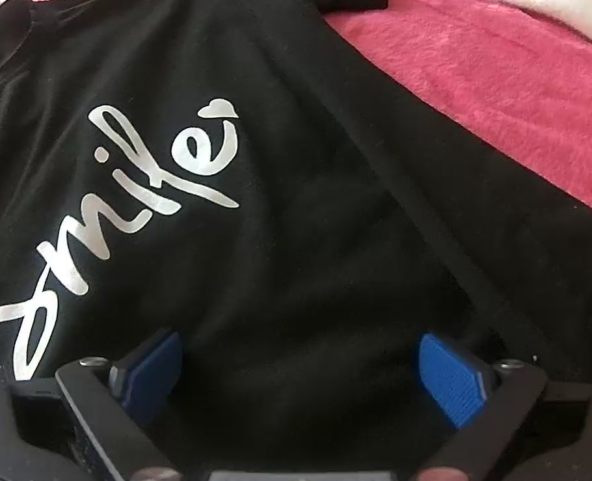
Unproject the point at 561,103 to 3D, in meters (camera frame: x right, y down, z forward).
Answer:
(0.155, -0.079, 0.245)

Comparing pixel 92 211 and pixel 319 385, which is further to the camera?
pixel 92 211

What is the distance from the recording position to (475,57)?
26.9 cm

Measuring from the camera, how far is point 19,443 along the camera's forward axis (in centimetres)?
6.3

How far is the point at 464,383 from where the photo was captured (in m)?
0.105

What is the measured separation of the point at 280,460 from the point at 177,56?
22.1cm

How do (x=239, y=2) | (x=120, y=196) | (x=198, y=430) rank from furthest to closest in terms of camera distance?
(x=239, y=2) → (x=120, y=196) → (x=198, y=430)

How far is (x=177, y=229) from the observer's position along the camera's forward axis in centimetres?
18.4

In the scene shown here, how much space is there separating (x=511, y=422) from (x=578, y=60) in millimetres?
305

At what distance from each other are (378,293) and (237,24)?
7.77 inches

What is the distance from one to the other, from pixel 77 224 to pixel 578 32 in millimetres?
368

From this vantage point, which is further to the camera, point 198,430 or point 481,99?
point 481,99

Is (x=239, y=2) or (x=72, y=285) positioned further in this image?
(x=239, y=2)

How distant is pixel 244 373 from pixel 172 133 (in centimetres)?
12.3

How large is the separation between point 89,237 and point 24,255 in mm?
36

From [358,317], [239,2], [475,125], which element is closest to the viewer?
[358,317]

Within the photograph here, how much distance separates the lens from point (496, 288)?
0.146 meters

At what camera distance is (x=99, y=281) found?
0.545ft

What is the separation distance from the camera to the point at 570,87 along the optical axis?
259 millimetres

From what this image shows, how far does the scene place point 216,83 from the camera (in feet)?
0.787

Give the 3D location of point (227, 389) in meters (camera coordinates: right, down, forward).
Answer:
(-0.022, 0.047, 0.148)

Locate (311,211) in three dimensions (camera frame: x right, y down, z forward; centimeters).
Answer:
(0.6, -1.1, 19.0)

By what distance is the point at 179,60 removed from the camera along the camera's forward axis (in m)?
0.256
